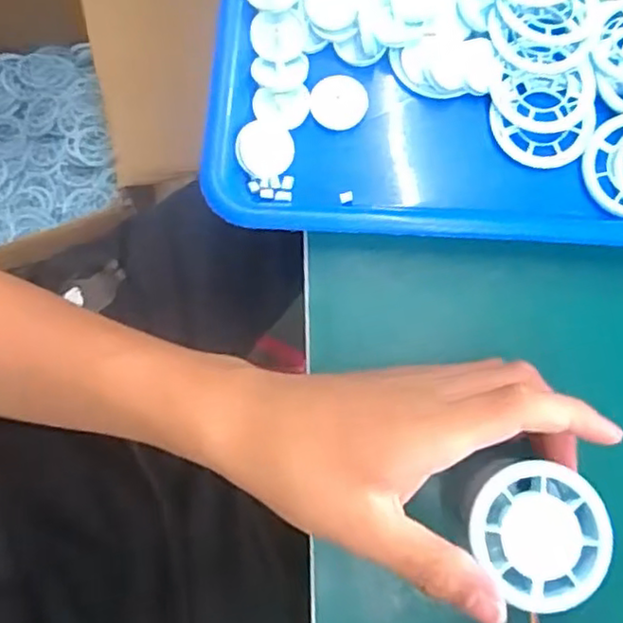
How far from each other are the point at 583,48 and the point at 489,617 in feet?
0.916

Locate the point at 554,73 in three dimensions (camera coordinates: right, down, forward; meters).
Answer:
(0.135, -0.132, 0.339)

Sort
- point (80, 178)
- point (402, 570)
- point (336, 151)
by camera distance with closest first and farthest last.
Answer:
point (402, 570), point (336, 151), point (80, 178)

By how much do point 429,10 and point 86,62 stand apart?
2.671ft

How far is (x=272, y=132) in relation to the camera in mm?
351

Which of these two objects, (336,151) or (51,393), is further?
(336,151)

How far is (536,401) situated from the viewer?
0.267m

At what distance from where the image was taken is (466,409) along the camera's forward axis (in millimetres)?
274

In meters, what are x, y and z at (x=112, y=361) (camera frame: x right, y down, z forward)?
(-0.090, 0.021, 0.314)

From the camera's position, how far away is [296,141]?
1.162 feet

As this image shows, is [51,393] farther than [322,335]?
No

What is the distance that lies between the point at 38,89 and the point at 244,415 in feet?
2.924

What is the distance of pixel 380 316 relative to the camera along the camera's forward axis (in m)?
0.375

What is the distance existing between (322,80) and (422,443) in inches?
8.01

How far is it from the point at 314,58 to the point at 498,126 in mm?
111

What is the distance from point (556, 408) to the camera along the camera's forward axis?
26.8 centimetres

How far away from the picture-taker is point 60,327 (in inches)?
12.98

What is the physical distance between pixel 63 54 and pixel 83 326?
815mm

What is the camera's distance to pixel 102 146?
0.982m

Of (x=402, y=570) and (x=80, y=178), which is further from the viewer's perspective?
(x=80, y=178)

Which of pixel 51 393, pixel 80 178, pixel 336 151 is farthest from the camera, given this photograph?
pixel 80 178

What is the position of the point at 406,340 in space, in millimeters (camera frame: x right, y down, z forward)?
(56, 16, 381)

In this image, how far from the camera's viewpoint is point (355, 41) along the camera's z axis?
35.0 cm
